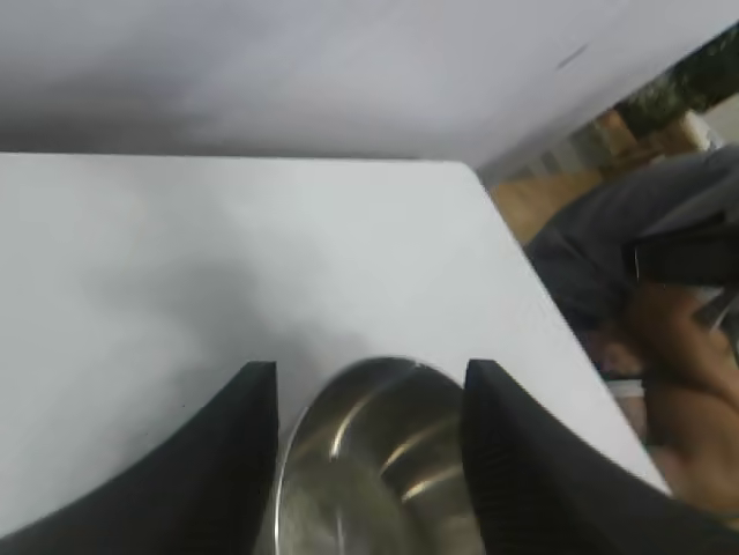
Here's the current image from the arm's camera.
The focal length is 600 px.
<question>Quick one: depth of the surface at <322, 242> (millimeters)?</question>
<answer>Approximately 540 mm</answer>
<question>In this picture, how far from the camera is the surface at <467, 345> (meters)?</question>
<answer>Approximately 0.613 m</answer>
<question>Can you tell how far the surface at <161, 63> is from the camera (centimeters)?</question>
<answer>Approximately 43.4 cm</answer>
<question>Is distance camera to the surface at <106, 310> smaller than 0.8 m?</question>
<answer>Yes</answer>
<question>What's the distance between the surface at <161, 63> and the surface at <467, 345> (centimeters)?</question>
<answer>Approximately 38.1 cm</answer>
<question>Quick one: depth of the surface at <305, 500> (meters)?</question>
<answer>Approximately 0.375 m</answer>
